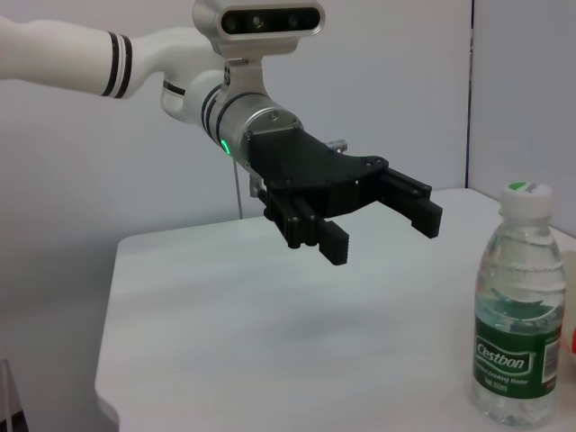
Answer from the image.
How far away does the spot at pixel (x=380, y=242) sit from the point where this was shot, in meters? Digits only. 0.755
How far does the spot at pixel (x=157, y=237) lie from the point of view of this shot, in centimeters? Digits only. 83.4
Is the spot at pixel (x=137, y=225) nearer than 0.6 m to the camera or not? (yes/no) No
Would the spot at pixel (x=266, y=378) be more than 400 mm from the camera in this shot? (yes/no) Yes
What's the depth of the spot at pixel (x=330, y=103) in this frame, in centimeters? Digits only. 87.0
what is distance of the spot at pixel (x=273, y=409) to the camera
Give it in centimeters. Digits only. 44.2
